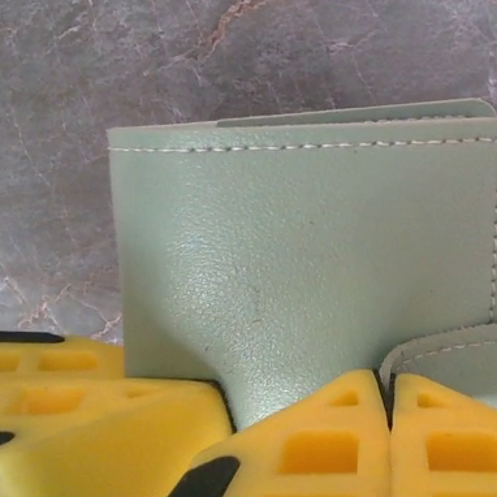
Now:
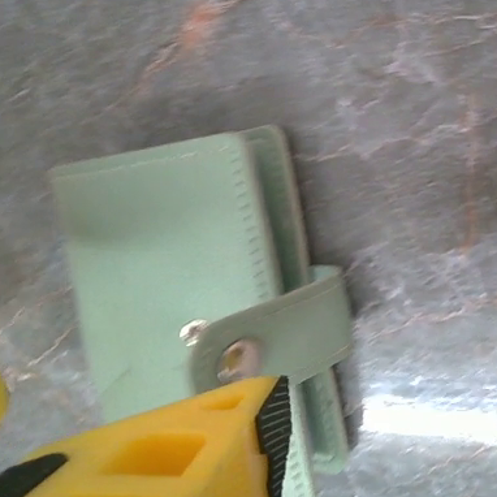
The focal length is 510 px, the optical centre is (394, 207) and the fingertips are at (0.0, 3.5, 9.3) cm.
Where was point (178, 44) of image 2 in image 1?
out of view
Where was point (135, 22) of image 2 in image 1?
out of view
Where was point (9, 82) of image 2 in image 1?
[57, 15]
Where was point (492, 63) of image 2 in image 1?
out of view
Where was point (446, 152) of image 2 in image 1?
out of view
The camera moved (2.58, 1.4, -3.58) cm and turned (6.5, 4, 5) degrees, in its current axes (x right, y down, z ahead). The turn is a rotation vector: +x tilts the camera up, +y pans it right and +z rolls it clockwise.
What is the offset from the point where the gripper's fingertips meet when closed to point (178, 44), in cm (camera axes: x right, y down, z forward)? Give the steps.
Same point in image 1: out of view, so can't triangulate
Estimated depth ~ 15.2 cm
Right of the camera = (x - centre x) * depth / focal length = (178 - 394) * 15.2 / 510 = -6.4 cm
Down from the camera = (y - centre y) * depth / focal length = (44 - 207) * 15.2 / 510 = -4.9 cm
Offset = (right, down, depth) - fingertips = (-6.4, -4.9, 15.2) - (0.0, 3.5, 9.3) = (-6.4, -8.4, 5.9) cm
Between the fingers? no
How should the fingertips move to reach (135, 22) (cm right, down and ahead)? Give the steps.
Same point in image 1: out of view, so can't triangulate
Estimated depth ~ 15.5 cm
Right of the camera = (x - centre x) * depth / focal length = (135 - 394) * 15.5 / 510 = -7.9 cm
Down from the camera = (y - centre y) * depth / focal length = (22 - 207) * 15.5 / 510 = -5.6 cm
Offset = (right, down, depth) - fingertips = (-7.9, -5.6, 15.5) - (0.0, 3.5, 9.3) = (-7.9, -9.1, 6.2) cm
Between the fingers? no
